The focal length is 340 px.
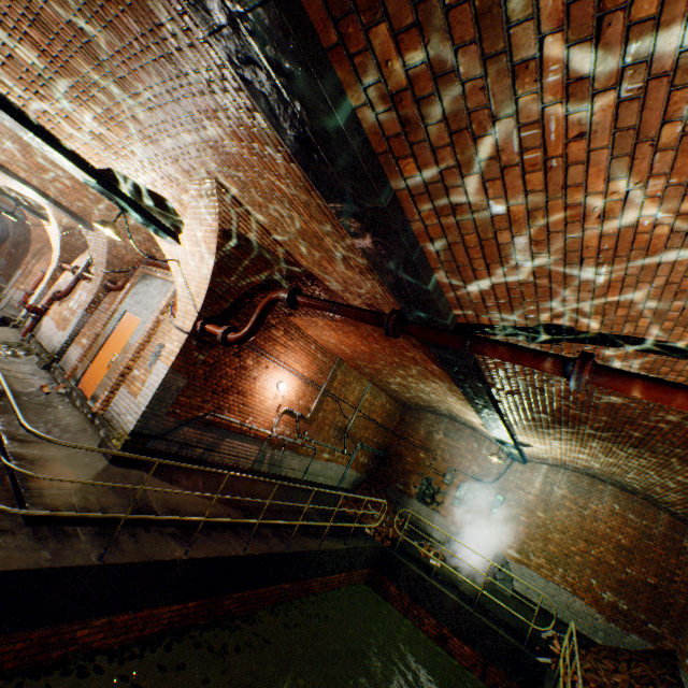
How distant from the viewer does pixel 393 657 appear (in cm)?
941

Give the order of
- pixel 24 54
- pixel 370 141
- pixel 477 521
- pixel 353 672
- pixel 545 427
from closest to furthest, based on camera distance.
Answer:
1. pixel 370 141
2. pixel 24 54
3. pixel 545 427
4. pixel 353 672
5. pixel 477 521

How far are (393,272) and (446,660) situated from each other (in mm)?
10647

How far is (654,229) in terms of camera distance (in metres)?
2.14

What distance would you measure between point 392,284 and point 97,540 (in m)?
5.05

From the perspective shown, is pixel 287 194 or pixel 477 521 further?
pixel 477 521

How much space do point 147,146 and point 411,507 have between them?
1317 centimetres

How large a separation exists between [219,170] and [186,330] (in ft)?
10.8

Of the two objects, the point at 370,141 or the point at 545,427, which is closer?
the point at 370,141

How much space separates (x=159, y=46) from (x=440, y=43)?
2.27m

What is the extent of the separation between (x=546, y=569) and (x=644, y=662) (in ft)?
8.28

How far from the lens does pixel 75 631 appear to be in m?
4.22

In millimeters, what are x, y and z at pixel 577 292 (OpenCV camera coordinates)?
(1991, -435, 2930)

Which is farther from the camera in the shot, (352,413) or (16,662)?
(352,413)

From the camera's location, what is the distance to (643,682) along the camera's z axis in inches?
307

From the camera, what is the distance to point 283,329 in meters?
8.52

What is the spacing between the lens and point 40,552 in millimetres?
3898

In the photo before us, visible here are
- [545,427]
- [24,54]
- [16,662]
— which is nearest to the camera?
[24,54]

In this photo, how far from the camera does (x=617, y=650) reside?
8.81m

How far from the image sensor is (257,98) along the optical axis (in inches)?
81.1

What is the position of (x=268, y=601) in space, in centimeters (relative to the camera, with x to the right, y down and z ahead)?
(-156, 530, 708)

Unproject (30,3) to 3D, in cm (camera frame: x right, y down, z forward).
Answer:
(-271, -294, 297)

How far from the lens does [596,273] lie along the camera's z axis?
2654 mm
